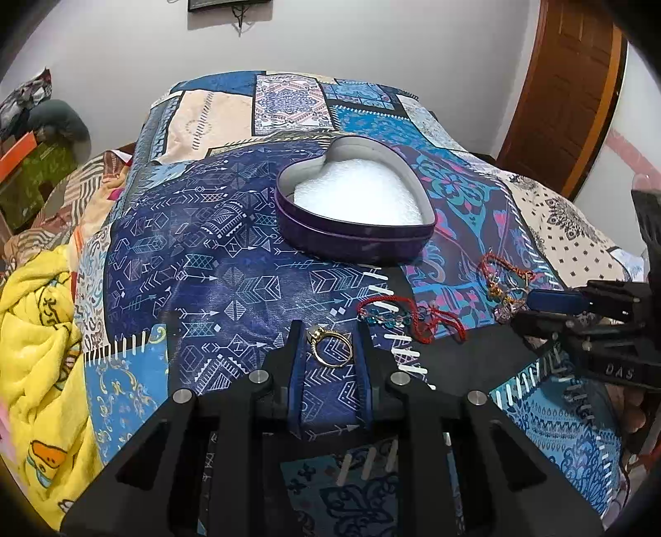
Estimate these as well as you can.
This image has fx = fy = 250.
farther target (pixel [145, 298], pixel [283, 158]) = Pixel [283, 158].
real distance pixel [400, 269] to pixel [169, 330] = 14.0 cm.
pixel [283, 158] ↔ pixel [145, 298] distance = 14.8 cm.
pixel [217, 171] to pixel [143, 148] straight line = 29.7 cm.
